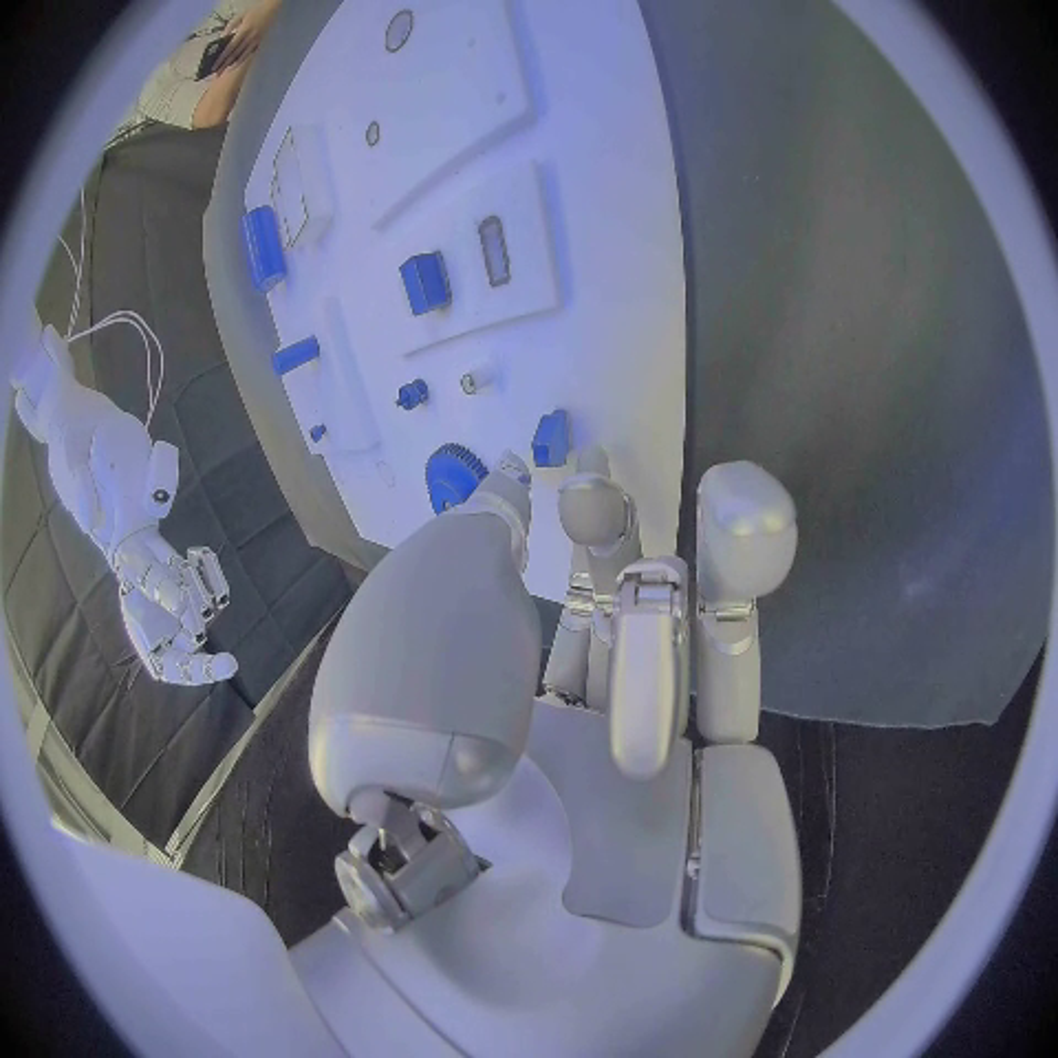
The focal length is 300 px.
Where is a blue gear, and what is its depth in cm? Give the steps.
Location: (452, 472)
Edges: (431, 495), (473, 453)
Size in the image = √((473 - 431)² + (495 - 453)²) = 59 px
True size ≈ 4.0 cm
Distance = focal length × true size / size in the image = 300 × 4.0 / 59 = 20.3 cm
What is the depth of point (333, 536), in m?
0.464
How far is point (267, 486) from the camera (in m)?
0.850
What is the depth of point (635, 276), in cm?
9.6
